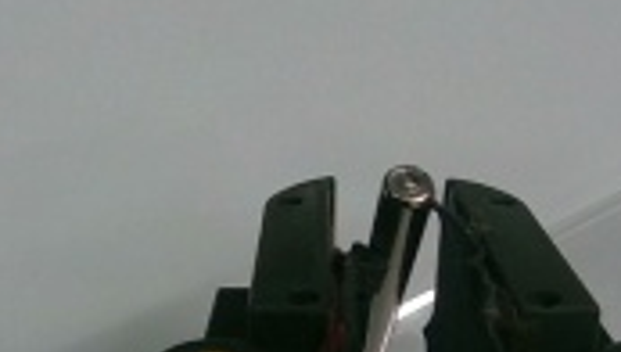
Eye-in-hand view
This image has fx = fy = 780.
If I'm looking through this camera, how far away is the thin metal pin at (389,264)?
[A] 0.166 m
[B] 0.090 m
[C] 0.308 m
B
camera to the point at (242,264) distance pls
[A] 0.160 m
[B] 0.054 m
[C] 0.093 m
A
Does the point at (522,16) or the point at (317,278) sit farther from the camera?
[A] the point at (317,278)
[B] the point at (522,16)
B
Give the depth of the point at (299,317) relative to the camera.
[A] 0.133 m
[B] 0.042 m
[C] 0.023 m
[D] 0.074 m
D
The point at (385,16) vs the point at (66,206): is the first one nearer the camera?
[A] No
[B] Yes
A
What's the camera depth reading for the point at (195,5)?
[A] 0.211 m
[B] 0.098 m
A
